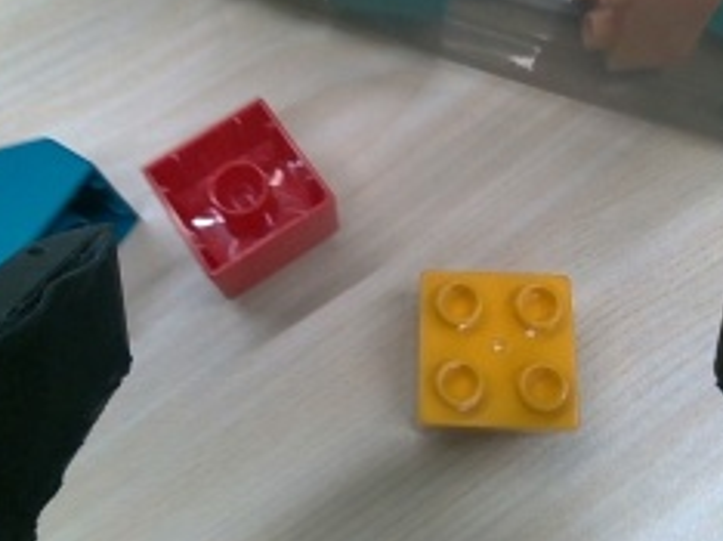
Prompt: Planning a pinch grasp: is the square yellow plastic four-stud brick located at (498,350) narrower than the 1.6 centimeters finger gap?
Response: no

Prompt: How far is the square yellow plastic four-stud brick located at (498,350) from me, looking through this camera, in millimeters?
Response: around 137 millimeters

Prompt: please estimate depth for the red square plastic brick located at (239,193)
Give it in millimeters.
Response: around 156 millimeters

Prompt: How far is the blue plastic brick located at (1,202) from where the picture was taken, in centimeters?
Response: around 13.9 centimeters

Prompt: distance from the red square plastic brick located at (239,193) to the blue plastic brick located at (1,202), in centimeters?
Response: around 5.0 centimeters

